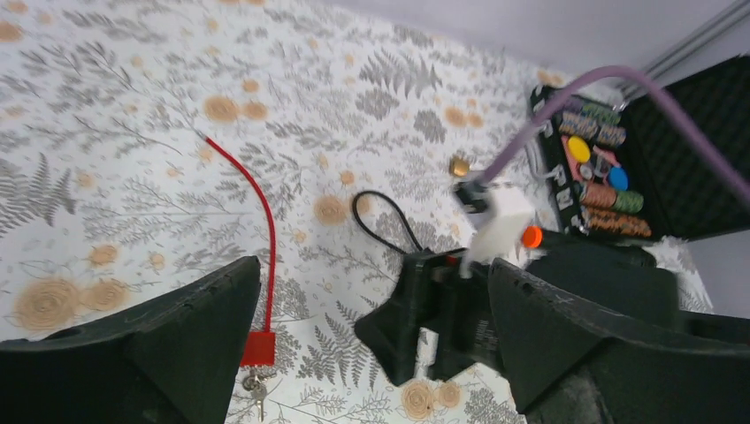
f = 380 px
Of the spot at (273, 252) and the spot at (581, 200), the spot at (273, 252) is lower.
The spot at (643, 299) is 30.8 centimeters above the tabletop.
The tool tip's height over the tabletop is 27.7 centimeters.
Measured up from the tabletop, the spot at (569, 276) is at 28.6 centimeters.
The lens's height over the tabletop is 41.0 centimeters.
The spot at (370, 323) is 11.0 centimeters above the tabletop.
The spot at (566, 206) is 2.5 centimeters above the tabletop.
